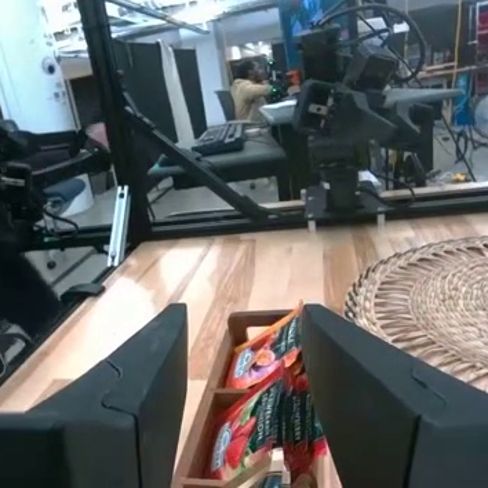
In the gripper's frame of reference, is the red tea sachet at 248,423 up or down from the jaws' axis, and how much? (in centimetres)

down: 13.5

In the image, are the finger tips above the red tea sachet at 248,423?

yes

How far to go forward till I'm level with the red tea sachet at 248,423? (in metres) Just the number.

0.112

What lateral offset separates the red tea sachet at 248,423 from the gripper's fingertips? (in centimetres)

right: 1.7

